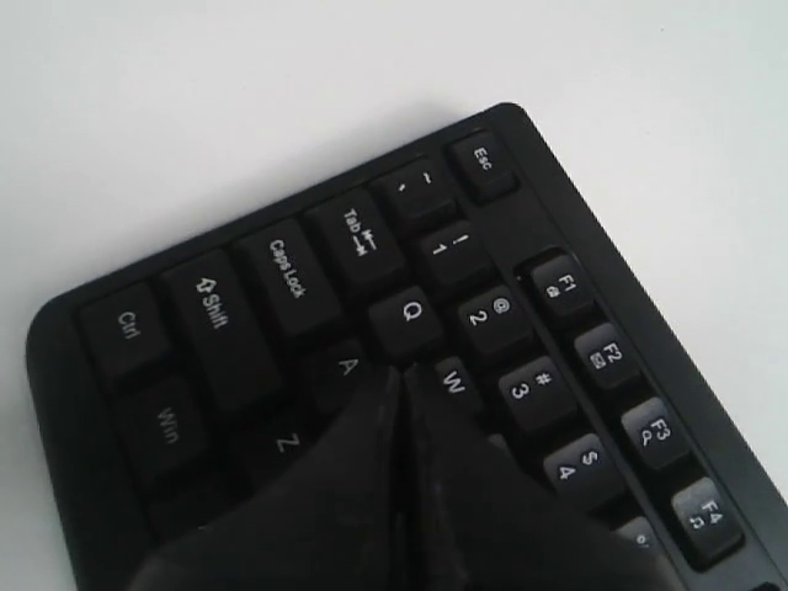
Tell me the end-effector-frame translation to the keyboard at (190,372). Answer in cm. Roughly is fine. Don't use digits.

Five centimetres left, zero centimetres up, two centimetres forward

